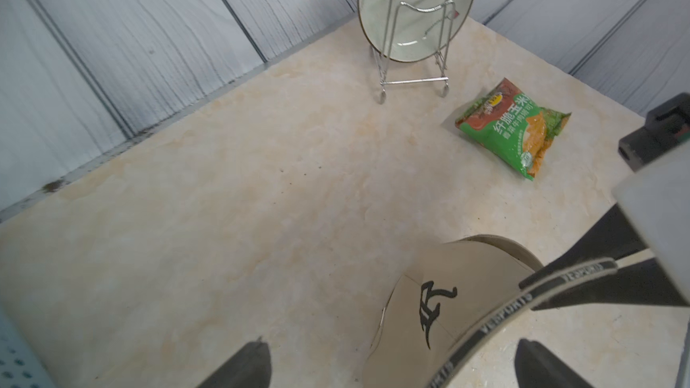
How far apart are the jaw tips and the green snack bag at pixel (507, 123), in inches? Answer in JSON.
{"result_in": 14.7}
